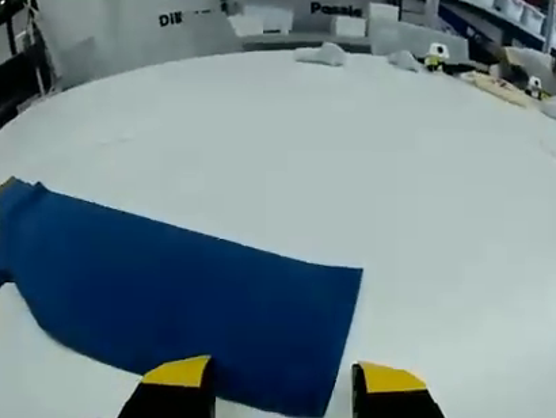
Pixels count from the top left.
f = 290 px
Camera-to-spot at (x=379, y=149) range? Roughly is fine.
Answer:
28 centimeters
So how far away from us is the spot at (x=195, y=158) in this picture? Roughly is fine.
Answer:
28 centimeters
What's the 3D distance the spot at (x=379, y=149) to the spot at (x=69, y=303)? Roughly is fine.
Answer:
30 centimeters
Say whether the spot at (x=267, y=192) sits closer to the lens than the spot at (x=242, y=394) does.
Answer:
nope
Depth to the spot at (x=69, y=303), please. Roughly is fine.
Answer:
14 centimeters
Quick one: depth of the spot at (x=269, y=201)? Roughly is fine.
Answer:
22 centimeters
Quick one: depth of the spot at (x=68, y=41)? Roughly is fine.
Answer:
155 centimeters
